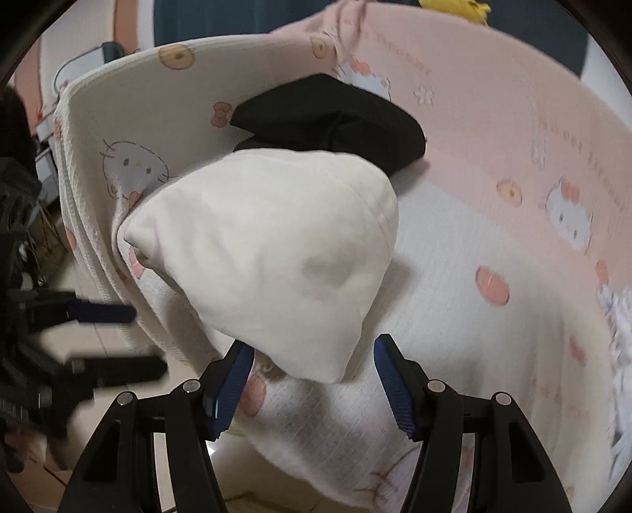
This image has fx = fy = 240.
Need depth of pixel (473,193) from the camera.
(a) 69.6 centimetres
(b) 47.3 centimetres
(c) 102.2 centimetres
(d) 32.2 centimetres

(d) 32.2 centimetres

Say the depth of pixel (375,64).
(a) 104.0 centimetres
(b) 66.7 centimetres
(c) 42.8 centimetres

(c) 42.8 centimetres

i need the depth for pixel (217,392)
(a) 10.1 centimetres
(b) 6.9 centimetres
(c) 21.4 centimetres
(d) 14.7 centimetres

(b) 6.9 centimetres

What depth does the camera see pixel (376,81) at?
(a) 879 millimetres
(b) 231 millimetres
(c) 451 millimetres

(c) 451 millimetres

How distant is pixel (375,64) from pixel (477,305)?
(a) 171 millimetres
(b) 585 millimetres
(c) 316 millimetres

(b) 585 millimetres

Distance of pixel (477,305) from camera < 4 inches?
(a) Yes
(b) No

(b) No

